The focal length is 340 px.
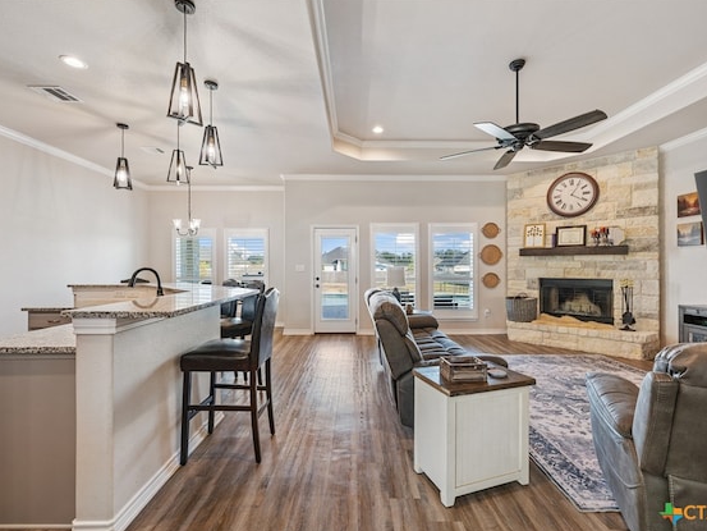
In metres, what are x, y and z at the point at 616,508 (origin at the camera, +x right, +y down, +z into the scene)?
(1.40, 1.29, 1.77)

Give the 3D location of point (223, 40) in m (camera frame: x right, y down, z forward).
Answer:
(-0.95, -1.64, 2.51)

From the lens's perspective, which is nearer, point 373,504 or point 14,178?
point 373,504

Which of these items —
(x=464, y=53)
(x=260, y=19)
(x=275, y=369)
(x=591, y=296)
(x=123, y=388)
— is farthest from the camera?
(x=591, y=296)

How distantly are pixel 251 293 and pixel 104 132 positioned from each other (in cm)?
339

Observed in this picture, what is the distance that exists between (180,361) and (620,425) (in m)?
2.39

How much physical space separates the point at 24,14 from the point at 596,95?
17.0 feet

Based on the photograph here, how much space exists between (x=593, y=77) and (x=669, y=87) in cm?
95

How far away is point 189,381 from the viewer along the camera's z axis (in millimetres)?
2239

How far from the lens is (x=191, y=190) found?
7.27 m

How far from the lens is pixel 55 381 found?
169 cm

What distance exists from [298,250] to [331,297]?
3.52 feet

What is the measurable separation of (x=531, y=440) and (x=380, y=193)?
4.73m

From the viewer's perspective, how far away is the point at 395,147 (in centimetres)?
545

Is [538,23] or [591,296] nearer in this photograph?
[538,23]

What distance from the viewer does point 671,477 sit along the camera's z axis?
1299 millimetres

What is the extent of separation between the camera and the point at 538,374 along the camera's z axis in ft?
12.8

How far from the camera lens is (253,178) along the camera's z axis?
6614 millimetres

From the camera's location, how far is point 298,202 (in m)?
6.33

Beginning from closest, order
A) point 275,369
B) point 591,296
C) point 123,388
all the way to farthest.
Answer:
point 123,388, point 275,369, point 591,296

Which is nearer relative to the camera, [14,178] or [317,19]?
[317,19]

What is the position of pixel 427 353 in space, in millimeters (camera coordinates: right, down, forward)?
(663, 781, 2993)

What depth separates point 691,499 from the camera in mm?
1276
